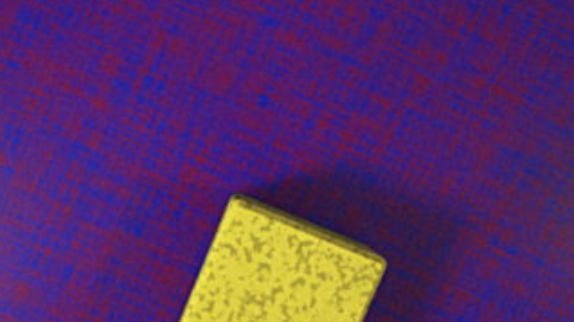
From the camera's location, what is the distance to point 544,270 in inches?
8.88

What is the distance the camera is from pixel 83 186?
0.673 feet

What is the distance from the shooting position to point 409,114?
21.8 centimetres

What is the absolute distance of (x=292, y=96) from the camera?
8.39 inches

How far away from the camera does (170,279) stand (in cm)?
21.0

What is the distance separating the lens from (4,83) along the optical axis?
201 mm

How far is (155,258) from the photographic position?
8.22 inches

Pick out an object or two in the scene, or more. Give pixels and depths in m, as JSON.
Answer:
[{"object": "sponge", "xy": [278, 295], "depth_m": 0.183}]
